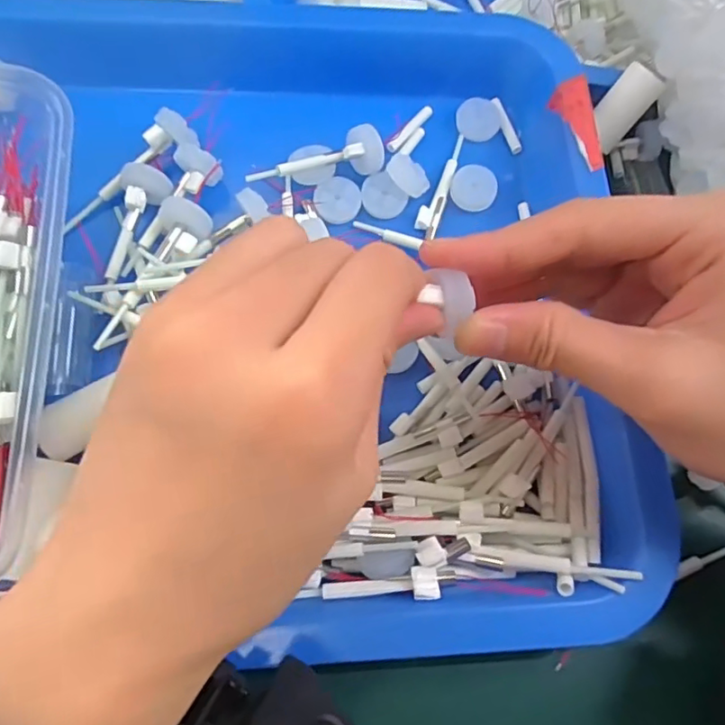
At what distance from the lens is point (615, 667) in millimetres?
203

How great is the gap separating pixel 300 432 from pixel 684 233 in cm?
11.1

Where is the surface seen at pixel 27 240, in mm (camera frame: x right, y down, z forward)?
(-112, -41, 190)

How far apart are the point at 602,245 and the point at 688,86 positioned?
0.540 feet

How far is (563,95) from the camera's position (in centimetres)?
24.2

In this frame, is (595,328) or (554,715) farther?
(554,715)

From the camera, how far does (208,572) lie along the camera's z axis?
0.380 feet

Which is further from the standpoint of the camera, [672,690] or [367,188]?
[367,188]

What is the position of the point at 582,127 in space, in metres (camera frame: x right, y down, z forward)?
(0.096, -0.102, 0.239)

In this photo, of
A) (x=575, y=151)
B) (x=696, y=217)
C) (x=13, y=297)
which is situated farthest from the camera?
(x=575, y=151)

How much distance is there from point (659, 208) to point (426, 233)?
121mm

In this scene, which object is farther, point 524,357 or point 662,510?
point 662,510

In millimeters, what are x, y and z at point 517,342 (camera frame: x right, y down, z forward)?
(44, -6, 156)

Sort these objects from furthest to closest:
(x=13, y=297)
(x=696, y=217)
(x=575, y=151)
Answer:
1. (x=575, y=151)
2. (x=13, y=297)
3. (x=696, y=217)

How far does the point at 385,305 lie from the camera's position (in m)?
0.123

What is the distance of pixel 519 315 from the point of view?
0.509 feet

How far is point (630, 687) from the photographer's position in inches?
7.88

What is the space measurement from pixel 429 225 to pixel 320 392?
164 millimetres

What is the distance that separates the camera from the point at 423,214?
0.249m

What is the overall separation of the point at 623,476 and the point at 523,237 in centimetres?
10.2

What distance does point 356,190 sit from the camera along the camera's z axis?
24.9cm

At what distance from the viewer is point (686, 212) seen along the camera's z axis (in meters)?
0.139

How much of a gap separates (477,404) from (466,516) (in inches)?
1.84
